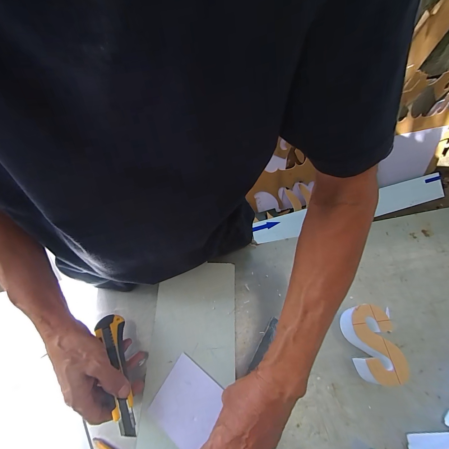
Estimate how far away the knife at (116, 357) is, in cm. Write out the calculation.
Edge pixels: (109, 314), (122, 436)
Actual size across the view ~ 17.4 cm
Size in pixels = sqrt((122 - 109)**2 + (436 - 314)**2) = 123 px
Focal length ~ 240 px
Depth = focal length * actual size / size in pixels = 240 * 17.4 / 123 = 34.0 cm
